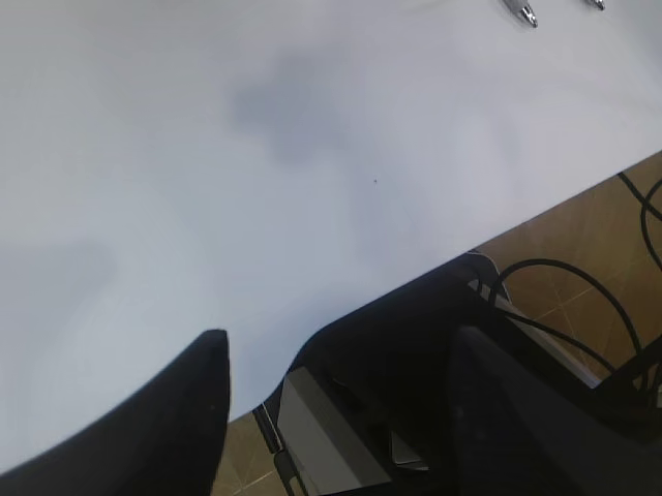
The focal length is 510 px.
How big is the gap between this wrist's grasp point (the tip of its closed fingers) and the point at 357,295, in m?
0.208

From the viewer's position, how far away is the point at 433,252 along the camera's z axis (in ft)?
1.115

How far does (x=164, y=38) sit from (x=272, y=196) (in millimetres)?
112

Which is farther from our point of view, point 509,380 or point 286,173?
point 286,173

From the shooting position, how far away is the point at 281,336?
316 mm

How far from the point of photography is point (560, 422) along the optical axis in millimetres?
80

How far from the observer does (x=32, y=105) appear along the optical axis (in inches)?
11.24

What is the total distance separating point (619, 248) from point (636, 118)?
102.4 cm

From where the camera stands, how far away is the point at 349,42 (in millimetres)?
328

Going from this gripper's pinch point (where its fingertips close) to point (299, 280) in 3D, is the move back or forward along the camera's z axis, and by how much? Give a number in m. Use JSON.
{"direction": "forward", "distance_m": 0.198}

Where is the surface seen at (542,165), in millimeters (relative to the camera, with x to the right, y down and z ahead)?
(148, -46, 360)

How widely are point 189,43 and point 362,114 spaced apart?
0.371 feet

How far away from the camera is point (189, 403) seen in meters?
0.091

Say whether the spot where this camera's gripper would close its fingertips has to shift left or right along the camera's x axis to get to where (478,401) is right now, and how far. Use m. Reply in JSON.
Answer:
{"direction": "right", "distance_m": 0.027}

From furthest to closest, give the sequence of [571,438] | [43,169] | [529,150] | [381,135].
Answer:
[529,150], [381,135], [43,169], [571,438]

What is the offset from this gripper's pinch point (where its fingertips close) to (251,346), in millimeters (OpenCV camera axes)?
(-51, 39, 191)

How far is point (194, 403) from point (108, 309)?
8.83 inches

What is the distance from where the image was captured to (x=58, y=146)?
28.8cm

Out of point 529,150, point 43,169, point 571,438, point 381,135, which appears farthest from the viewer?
point 529,150

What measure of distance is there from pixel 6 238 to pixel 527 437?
291 mm

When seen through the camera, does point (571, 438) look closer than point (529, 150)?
Yes

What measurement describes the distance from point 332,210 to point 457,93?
118mm

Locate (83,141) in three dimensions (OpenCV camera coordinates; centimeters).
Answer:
(-14.1, -5.1, 29.1)

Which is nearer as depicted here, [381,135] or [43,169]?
[43,169]

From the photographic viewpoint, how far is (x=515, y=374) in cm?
9.5

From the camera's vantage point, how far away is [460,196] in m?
0.345

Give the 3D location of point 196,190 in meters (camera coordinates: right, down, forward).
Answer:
(-0.081, -0.024, 0.305)
